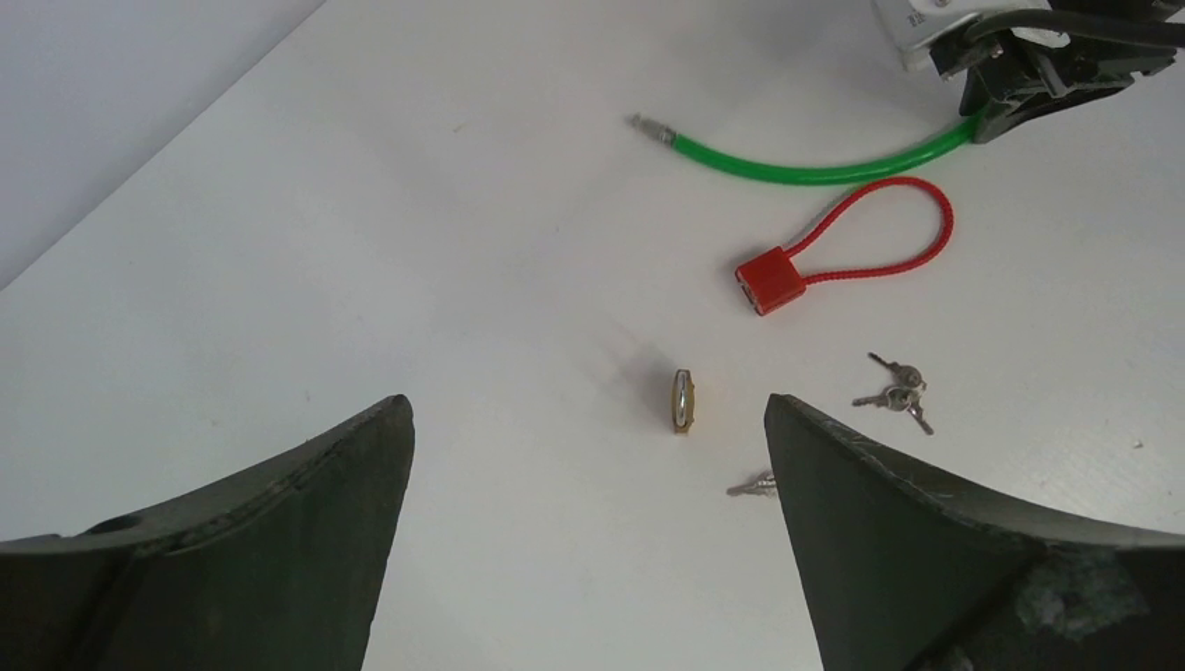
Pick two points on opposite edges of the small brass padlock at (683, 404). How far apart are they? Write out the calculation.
True size ≈ 3.7 cm
Edge pixels: (683, 369), (683, 432)
Size in pixels = 432 - 369 = 63 px
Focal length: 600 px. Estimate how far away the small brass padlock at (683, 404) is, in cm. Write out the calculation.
Distance from the camera = focal length · true size / size in pixels = 600 · 3.7 / 63 = 35.2 cm
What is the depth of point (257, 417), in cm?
41.7
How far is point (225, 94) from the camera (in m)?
0.485
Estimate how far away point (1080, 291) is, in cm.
35.7
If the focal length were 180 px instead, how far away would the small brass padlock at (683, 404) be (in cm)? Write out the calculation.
Distance from the camera = focal length · true size / size in pixels = 180 · 3.7 / 63 = 10.6 cm
